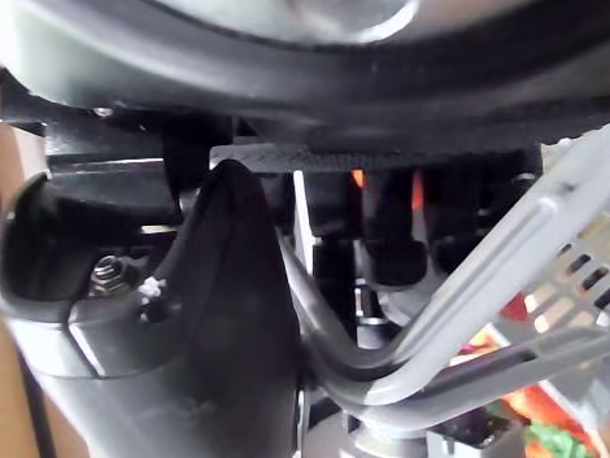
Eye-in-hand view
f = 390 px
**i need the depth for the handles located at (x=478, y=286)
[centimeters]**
Roughly 8.0 centimetres from the viewpoint.

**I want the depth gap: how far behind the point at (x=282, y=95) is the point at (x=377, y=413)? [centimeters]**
4.4 centimetres behind.

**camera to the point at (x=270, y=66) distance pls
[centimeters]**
That's 4.5 centimetres.

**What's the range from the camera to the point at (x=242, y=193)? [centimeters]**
It's about 6.5 centimetres away.

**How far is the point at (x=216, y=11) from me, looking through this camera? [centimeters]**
Maybe 4.2 centimetres.

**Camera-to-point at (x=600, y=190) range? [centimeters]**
7.7 centimetres or so.

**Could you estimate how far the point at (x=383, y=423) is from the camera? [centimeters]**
Around 9.3 centimetres.

